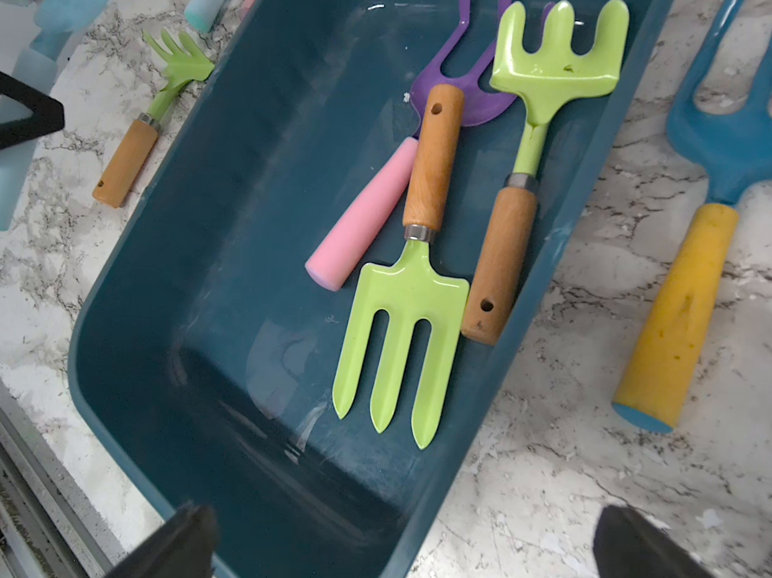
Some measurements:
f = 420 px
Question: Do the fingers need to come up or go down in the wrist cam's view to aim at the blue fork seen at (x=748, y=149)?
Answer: up

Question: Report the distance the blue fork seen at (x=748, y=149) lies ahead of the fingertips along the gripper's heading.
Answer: approx. 14.7 centimetres

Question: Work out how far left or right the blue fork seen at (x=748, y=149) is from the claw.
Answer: right 16.8 centimetres

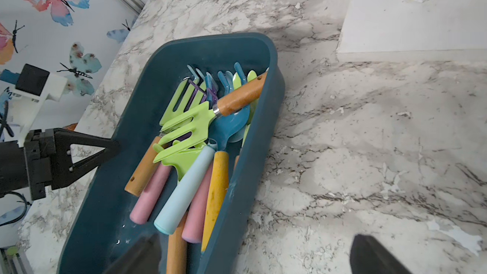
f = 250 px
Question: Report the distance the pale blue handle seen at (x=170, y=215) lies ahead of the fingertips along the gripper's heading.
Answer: approx. 13.5 centimetres

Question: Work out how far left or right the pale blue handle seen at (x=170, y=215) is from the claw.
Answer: left 8.7 centimetres

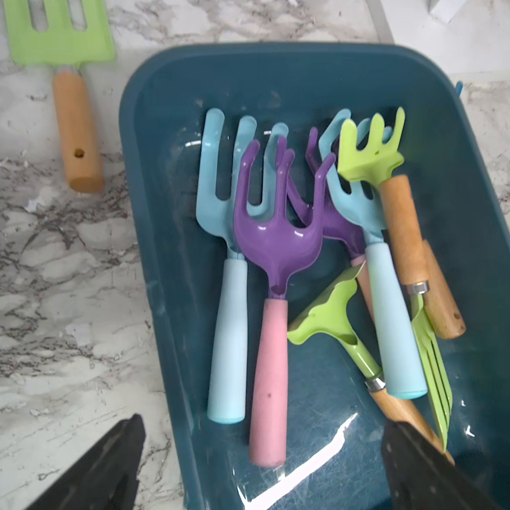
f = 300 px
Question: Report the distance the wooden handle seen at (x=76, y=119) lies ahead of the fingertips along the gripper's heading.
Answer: approx. 15.8 centimetres

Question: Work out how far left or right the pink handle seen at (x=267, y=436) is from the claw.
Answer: right 0.4 centimetres

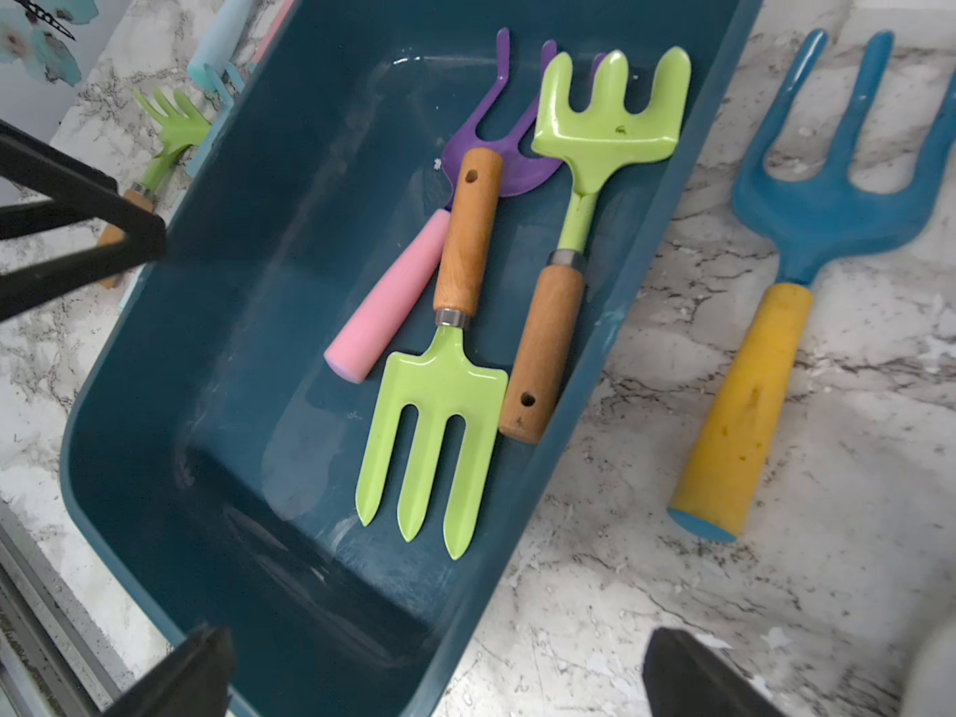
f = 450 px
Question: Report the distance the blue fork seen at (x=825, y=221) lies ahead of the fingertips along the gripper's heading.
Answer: approx. 14.1 centimetres

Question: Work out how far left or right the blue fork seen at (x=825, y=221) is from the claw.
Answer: right 16.7 centimetres

